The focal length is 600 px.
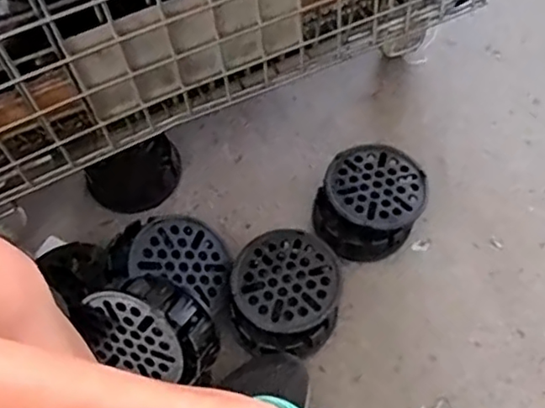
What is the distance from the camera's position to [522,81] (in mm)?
900

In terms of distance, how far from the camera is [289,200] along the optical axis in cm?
82.5

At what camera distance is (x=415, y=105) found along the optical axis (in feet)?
2.94

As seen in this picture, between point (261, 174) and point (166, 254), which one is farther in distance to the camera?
point (261, 174)

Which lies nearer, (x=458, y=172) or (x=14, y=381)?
(x=14, y=381)

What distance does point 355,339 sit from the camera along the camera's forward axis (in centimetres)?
74.8

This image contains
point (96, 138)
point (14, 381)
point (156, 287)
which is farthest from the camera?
point (96, 138)

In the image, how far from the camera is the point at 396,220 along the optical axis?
759 mm

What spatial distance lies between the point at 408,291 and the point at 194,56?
1.303 ft

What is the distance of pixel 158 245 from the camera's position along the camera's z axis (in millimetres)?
732

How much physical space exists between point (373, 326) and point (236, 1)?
422mm

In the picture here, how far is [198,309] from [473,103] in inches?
20.52

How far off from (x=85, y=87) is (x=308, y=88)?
1.352ft

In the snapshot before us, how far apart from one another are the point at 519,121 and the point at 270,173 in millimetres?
374

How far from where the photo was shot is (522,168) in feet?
2.76

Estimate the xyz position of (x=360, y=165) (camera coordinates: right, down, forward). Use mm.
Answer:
(118, -51, 802)

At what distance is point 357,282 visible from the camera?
2.564 ft

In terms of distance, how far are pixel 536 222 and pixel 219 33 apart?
485mm

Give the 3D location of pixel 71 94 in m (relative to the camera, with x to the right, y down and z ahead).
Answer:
(-0.208, -0.114, 0.626)

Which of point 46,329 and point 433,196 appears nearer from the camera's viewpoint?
point 46,329

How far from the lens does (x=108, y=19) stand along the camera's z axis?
1.829 ft

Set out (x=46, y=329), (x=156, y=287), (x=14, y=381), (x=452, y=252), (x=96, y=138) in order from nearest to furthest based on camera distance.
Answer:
(x=14, y=381) → (x=46, y=329) → (x=156, y=287) → (x=96, y=138) → (x=452, y=252)

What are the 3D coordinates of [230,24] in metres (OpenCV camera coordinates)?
(-0.044, -0.188, 0.626)
